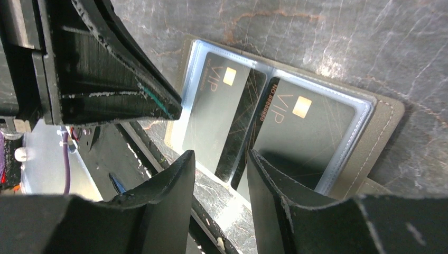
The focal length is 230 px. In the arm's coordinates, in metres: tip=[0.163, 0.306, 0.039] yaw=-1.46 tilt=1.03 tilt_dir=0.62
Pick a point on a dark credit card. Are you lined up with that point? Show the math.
Dark credit card: at (304, 120)
Spot straight below the gripper: (236, 151)
Error right in the picture ≈ 0.047 m
Error up in the picture ≈ 0.022 m
Picture right, in the arm's axes = (cos(yaw), sin(yaw)) = (cos(-1.46), sin(-1.46)) = (0.111, -0.994)
Picture up, in the arm's axes = (-sin(yaw), cos(yaw)) = (0.994, 0.111)
Move = error right · picture right + error up · picture up = 0.047 · (0.111, -0.994) + 0.022 · (0.994, 0.111) = (0.027, -0.044) m
New position = tip + move = (0.163, 0.306) + (0.027, -0.044) = (0.190, 0.262) m
Distance to move = √(0.027² + (-0.044)²) = 0.052 m
Lined up (within 0.02 m)? 0.052 ≥ 0.02, so no
